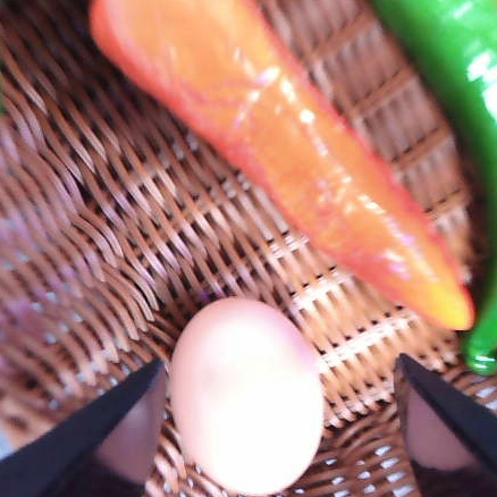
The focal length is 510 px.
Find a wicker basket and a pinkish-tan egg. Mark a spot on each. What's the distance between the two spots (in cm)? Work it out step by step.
Wicker basket: pixel (82, 235), depth ≈ 16.0 cm
Pinkish-tan egg: pixel (247, 395), depth ≈ 14.1 cm
Gap in the image plane ≈ 6.9 cm
Depth gap = 16.0 - 14.1 = 1.9 cm
Straight-line distance = √(gap in the image plane² + depth gap²) = √(6.9² + 1.9²) = 7.2 cm
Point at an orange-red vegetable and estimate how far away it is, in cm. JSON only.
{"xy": [285, 157], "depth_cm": 13.8}
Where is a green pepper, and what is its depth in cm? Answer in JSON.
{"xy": [489, 144], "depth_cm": 14.5}
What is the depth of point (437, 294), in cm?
15.5
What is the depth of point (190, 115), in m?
0.134
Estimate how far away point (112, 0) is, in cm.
11.9
